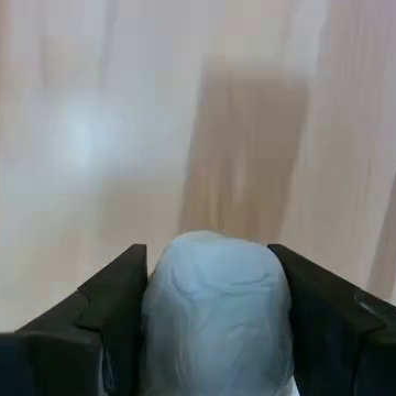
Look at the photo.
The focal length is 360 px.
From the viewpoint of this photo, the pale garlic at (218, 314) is three inches away.
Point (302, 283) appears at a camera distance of three inches.
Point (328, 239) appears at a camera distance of six inches.
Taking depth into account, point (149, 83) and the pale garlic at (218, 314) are four inches apart.
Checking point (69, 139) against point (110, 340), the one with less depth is point (110, 340).
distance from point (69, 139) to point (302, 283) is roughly five inches
